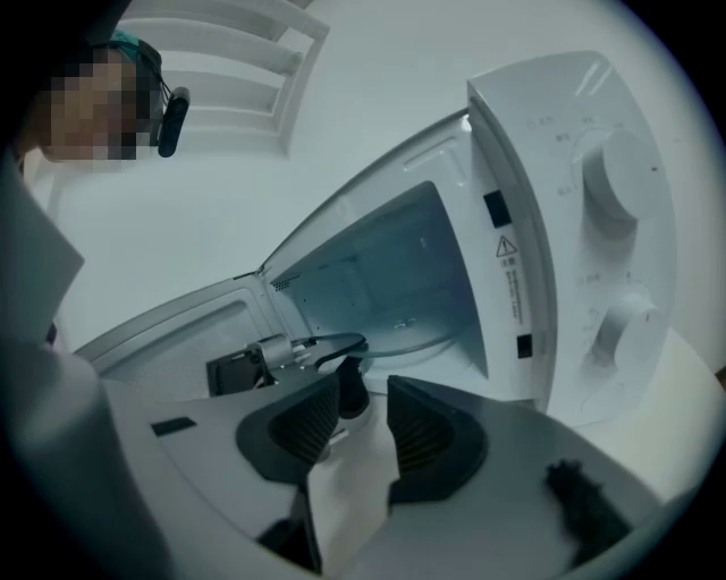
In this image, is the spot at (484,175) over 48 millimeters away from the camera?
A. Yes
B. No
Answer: A
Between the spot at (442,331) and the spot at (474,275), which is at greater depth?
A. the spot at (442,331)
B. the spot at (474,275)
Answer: A
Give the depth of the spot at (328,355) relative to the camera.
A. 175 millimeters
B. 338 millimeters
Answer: A
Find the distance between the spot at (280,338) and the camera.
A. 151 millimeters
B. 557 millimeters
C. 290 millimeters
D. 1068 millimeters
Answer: A
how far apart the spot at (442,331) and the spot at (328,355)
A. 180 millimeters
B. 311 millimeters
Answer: A
